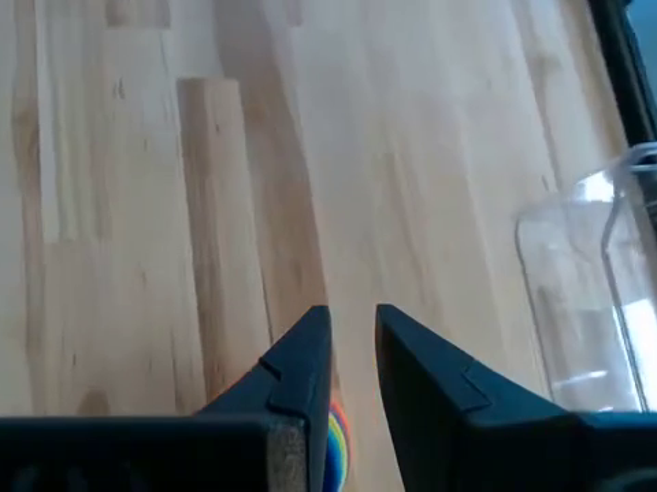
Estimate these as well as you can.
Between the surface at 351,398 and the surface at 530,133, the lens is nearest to the surface at 351,398.
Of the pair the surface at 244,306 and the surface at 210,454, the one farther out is the surface at 244,306.
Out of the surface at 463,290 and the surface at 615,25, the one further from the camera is the surface at 615,25.
